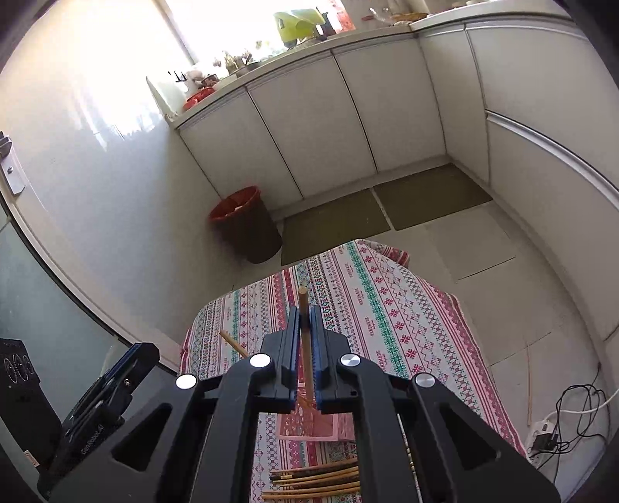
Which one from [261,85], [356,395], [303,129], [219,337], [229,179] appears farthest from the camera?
[229,179]

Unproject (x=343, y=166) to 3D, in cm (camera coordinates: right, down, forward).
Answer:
(18.6, -43.6, 110.2)

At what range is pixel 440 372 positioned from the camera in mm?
286

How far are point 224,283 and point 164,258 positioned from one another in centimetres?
35.4

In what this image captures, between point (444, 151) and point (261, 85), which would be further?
point (444, 151)

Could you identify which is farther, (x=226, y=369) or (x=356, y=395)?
(x=226, y=369)

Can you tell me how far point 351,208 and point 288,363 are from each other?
44.28 inches

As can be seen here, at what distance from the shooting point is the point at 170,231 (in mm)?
782

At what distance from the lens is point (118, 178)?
0.570 m

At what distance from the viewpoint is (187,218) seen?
90.4cm

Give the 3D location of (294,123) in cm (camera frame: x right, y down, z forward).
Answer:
(-5.0, -59.3, 95.2)

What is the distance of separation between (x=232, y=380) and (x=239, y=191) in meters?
1.160

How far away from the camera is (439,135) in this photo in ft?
3.107

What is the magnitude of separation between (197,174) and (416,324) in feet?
3.705

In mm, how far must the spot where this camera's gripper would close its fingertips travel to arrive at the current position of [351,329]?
309

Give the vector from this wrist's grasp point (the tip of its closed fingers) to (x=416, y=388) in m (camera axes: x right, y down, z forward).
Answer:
(0.034, 0.005, -0.068)

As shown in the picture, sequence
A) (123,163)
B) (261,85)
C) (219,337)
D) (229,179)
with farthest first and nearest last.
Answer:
(229,179)
(261,85)
(123,163)
(219,337)

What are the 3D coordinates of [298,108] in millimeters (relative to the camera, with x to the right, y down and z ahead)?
(-32, -647, 903)

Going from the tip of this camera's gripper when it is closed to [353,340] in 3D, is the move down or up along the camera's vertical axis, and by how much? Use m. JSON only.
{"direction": "down", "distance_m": 0.111}

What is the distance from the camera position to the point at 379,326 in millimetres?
391

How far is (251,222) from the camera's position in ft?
3.313

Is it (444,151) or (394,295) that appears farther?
(444,151)

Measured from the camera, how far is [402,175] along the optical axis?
1.127m

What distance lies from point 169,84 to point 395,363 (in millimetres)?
1499

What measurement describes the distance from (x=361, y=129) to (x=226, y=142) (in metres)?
0.636

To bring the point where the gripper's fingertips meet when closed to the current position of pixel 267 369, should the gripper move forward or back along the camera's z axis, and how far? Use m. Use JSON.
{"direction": "back", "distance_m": 0.055}

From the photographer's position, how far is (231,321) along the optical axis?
1.794 feet
